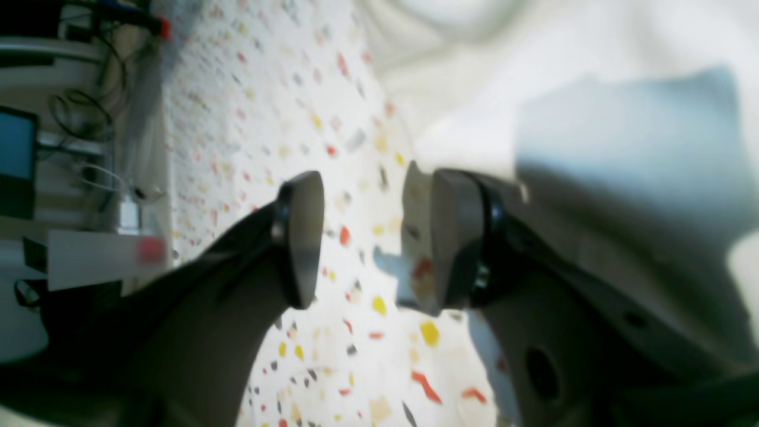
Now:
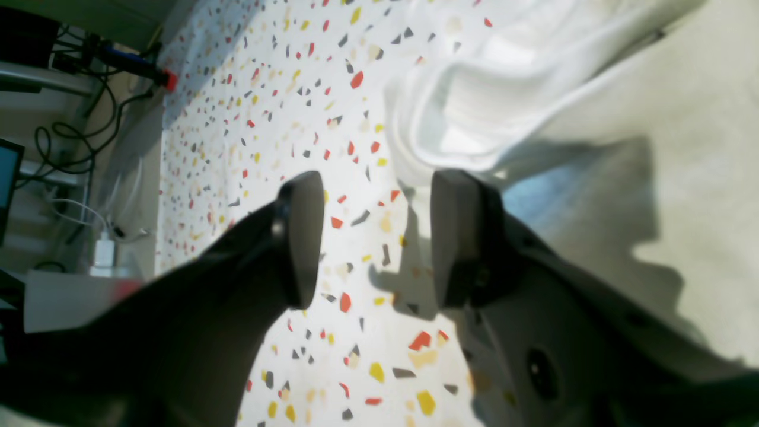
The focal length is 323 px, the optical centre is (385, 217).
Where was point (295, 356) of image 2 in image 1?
hidden
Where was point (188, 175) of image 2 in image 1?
[193, 129]
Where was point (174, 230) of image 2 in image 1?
[185, 186]
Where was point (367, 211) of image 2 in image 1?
[362, 134]
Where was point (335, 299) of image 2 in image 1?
[335, 234]
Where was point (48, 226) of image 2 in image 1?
[82, 197]
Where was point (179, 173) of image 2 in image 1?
[185, 128]
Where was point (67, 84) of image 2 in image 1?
[76, 52]
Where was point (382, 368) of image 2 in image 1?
[384, 301]
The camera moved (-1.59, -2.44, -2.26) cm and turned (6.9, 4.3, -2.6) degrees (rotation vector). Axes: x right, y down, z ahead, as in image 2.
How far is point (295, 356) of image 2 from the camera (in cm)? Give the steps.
Same point in image 1: hidden, so can't triangulate
Depth: about 26.0 cm
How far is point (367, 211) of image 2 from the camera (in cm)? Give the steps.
Same point in image 1: (362, 134)
Lens distortion: small
Without the rotation = (362, 134) rotated by (-6.9, -4.3, 2.6) degrees = (341, 172)
Parallax in y = 172 - 211 = -39 px
Pixels from centre = 172 - 217 = -45 px
Depth = (focal length * move down - pixels from centre * move ahead) / parallax = (323 * (-2.44) - (-45) * (-2.26)) / (-39) = (-788.12 - 101.7) / (-39) = -889.82 / (-39) = 22.8 cm
